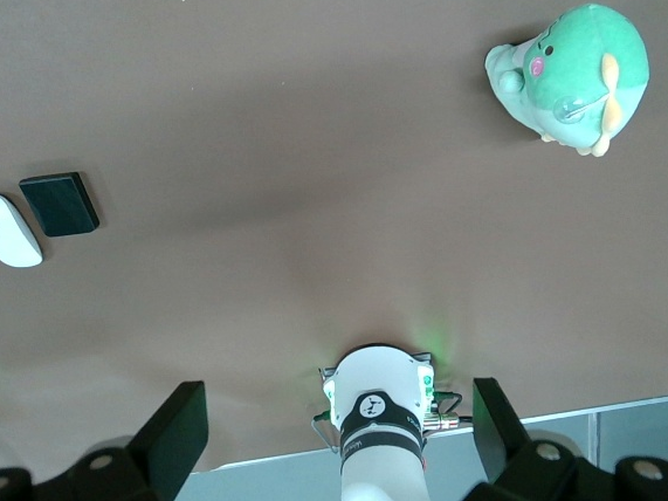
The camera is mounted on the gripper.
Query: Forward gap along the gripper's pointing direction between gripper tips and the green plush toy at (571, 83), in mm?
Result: Approximately 237 millimetres.
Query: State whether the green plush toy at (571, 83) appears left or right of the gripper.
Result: My answer: right.
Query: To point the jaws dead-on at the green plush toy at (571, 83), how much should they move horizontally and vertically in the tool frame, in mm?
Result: The gripper should go 184 millimetres right and 152 millimetres up.
